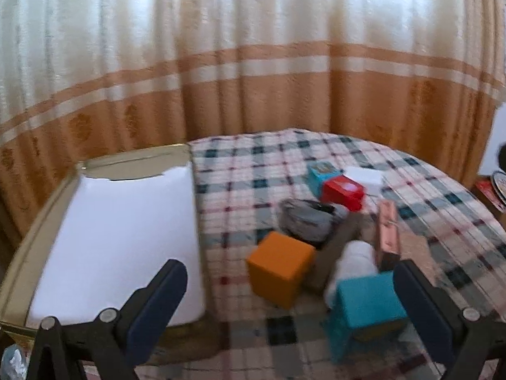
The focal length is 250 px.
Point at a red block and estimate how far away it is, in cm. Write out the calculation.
Location: (340, 190)
Edge pixels: (322, 185), (362, 198)
Apparent size = sqrt((362 - 322)**2 + (198 - 185)**2) = 42 px
Actual size ~ 4.8 cm
Depth = focal length * actual size / apparent size = 250 * 4.8 / 42 = 28.6 cm
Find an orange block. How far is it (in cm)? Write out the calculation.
Location: (281, 260)
Edge pixels: (249, 255), (302, 279)
Apparent size = sqrt((302 - 249)**2 + (279 - 255)**2) = 58 px
Actual size ~ 4.2 cm
Depth = focal length * actual size / apparent size = 250 * 4.2 / 58 = 18.1 cm
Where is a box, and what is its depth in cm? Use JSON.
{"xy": [195, 339], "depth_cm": 12.1}
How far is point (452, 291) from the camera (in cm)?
17.3
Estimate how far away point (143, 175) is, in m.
0.334
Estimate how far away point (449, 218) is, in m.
0.253
